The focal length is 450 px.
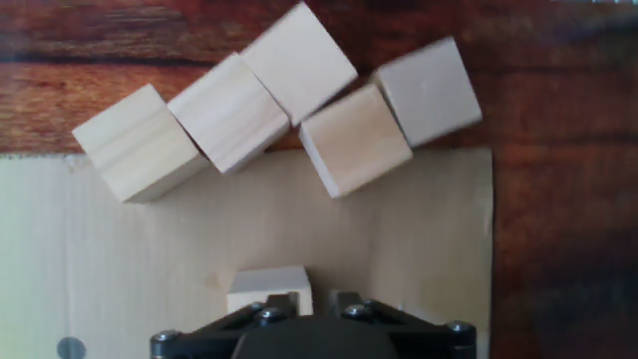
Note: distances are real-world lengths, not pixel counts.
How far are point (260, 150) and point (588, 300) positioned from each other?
329 mm

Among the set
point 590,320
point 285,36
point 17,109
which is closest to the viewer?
point 285,36

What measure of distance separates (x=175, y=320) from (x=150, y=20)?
24.2 centimetres

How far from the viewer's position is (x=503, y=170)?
39.8cm

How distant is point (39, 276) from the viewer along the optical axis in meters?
0.356

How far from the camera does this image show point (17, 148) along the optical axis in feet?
1.161

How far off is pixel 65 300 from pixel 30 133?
0.443 feet

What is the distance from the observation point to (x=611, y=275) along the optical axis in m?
0.416

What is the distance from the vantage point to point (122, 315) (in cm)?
36.5

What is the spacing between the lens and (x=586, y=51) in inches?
15.78

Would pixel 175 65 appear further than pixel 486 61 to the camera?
No

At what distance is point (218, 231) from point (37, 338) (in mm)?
165

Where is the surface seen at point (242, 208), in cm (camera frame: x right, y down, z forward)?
(-6.5, 2.7, 37.1)

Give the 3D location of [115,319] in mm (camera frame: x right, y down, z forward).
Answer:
(-167, 116, 365)

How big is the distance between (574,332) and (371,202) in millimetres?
228

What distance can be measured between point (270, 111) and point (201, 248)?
13.4 centimetres

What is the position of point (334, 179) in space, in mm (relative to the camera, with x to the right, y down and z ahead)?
(9, 3, 317)

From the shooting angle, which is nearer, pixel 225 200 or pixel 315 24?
pixel 315 24

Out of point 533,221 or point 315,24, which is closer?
point 315,24

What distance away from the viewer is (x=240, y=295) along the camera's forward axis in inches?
12.33

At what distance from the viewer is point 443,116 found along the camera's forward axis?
32.7cm

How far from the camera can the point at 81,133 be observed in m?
0.299

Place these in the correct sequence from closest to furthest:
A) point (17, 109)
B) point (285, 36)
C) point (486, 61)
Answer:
point (285, 36) → point (17, 109) → point (486, 61)
